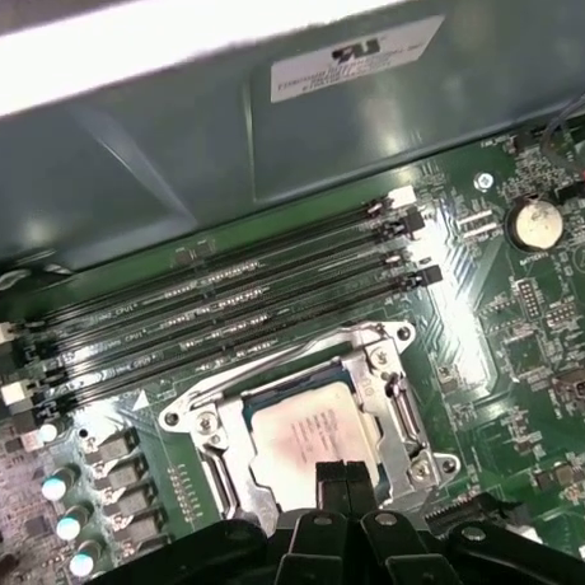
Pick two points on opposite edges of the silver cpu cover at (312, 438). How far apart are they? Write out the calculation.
True size: about 8.2 cm
Edge pixels: (207, 474), (415, 405)
Apparent size = sqrt((415 - 207)^2 + (474 - 405)^2) = 219 px
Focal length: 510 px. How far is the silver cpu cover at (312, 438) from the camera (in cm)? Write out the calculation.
Depth = focal length * true size / apparent size = 510 * 8.2 / 219 = 19.1 cm
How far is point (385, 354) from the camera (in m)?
0.192
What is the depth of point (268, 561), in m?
0.098
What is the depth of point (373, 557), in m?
0.097
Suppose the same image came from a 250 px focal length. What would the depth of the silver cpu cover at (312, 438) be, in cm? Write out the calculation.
Depth = focal length * true size / apparent size = 250 * 8.2 / 219 = 9.4 cm
